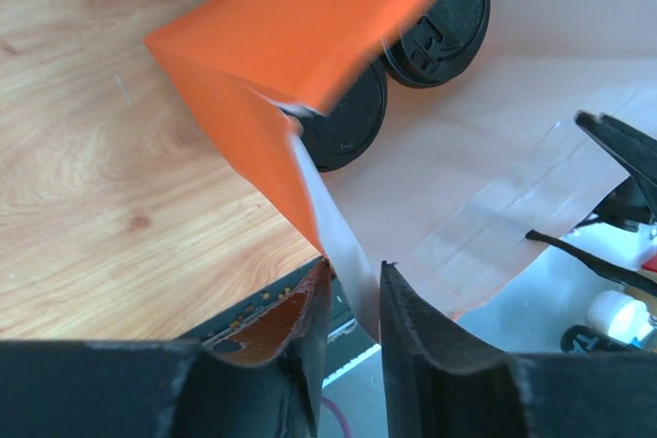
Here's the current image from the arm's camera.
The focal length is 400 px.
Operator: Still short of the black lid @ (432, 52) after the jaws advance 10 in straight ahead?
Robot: No.
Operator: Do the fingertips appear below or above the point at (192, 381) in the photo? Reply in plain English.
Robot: In the photo, the fingertips are above the point at (192, 381).
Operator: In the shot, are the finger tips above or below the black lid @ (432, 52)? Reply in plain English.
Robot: In the shot, the finger tips are below the black lid @ (432, 52).
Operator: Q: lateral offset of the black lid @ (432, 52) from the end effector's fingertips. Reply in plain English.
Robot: Centering the tool tip on the black lid @ (432, 52) calls for a sideways translation of 1.9 in to the right.
